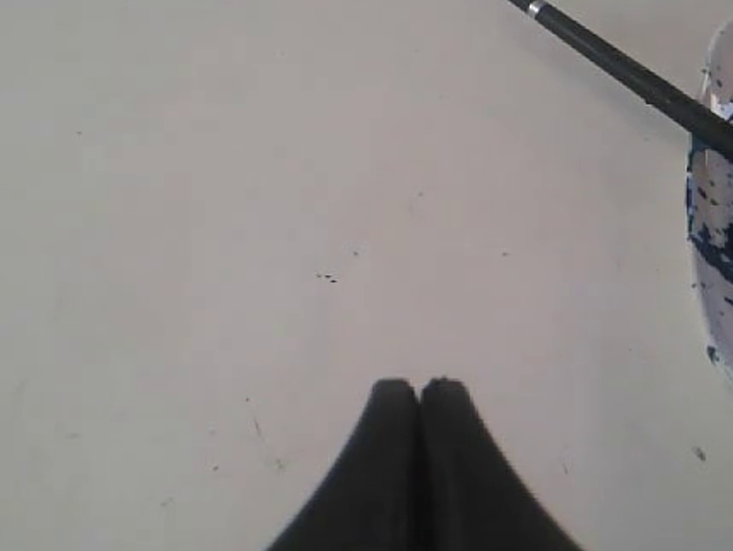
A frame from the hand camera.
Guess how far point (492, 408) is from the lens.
26.9 cm
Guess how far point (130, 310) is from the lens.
32.1 cm
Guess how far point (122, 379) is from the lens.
29.8 cm
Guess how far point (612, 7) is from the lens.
43.8 cm
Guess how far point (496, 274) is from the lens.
31.0 cm
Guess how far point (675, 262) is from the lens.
30.4 cm
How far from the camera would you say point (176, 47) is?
46.1 cm
